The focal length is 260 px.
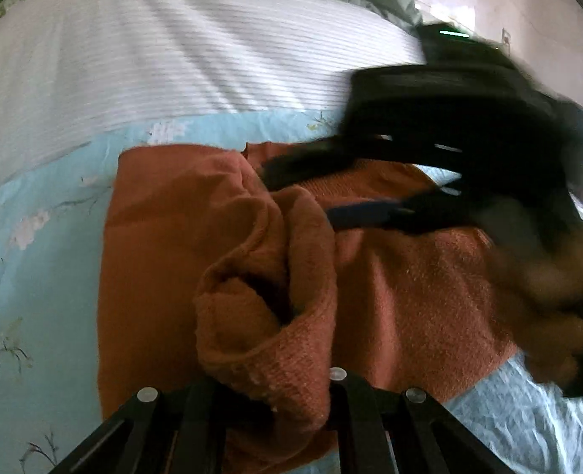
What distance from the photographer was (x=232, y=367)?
6.5 cm

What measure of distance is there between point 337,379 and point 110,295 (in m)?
0.14

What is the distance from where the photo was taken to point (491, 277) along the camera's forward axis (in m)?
0.16

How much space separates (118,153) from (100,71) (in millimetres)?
147

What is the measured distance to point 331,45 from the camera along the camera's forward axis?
37.3 cm

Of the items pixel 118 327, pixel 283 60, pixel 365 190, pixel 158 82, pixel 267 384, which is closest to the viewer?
pixel 267 384

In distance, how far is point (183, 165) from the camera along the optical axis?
0.751ft

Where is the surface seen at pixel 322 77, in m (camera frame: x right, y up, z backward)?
(0.058, 0.286, -0.404)

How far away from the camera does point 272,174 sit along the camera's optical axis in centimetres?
13.3

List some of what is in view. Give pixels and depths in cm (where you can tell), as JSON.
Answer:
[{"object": "white striped pillow", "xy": [152, 52], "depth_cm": 27.2}, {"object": "light blue floral bedsheet", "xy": [33, 268]}, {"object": "rust-orange knit garment", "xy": [168, 233], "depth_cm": 17.1}]

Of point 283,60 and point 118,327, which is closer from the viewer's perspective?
point 118,327

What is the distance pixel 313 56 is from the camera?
14.72 inches

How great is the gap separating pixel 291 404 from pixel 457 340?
0.430 feet

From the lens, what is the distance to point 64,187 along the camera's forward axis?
0.792 ft

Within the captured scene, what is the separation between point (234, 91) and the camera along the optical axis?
365mm

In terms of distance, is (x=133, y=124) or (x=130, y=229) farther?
(x=133, y=124)

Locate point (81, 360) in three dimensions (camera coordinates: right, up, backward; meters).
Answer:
(-0.154, -0.087, -0.128)

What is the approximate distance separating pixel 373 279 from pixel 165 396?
0.446 ft
